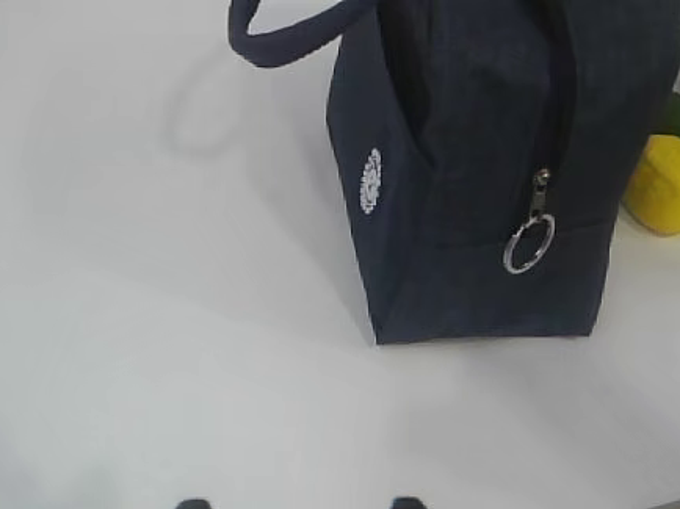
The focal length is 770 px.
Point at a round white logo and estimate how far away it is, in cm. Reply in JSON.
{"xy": [372, 171], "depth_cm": 41.0}
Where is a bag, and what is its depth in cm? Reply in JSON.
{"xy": [491, 121], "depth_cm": 30.8}
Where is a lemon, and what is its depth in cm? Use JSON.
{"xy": [671, 196], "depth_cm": 45.9}
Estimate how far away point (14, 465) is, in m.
0.386
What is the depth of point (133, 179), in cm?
51.5
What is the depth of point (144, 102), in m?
0.565
